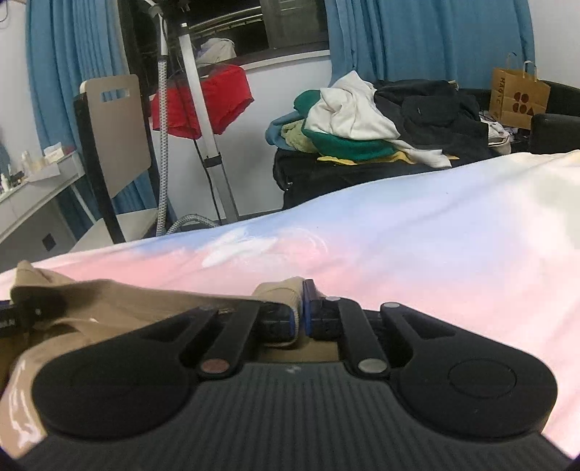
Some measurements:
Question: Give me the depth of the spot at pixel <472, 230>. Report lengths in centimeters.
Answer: 18.0 cm

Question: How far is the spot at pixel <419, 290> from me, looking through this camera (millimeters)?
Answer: 153 mm

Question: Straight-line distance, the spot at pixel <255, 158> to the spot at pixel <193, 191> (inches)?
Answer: 15.5 in

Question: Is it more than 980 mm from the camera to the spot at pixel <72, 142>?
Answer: yes

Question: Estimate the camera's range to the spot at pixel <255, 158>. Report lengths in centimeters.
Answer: 137.3 cm

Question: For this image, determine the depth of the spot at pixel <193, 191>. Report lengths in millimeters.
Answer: 1422 mm

